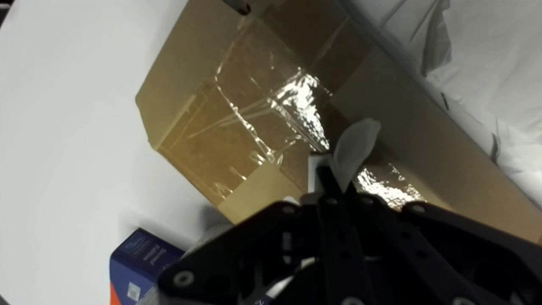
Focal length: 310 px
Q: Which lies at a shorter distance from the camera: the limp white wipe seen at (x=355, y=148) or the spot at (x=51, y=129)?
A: the limp white wipe seen at (x=355, y=148)
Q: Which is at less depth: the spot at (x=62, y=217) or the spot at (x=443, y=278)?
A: the spot at (x=443, y=278)
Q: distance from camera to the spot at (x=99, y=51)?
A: 24.1 cm
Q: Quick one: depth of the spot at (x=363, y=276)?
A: 7.7 cm
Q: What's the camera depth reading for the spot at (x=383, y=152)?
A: 16.5 cm
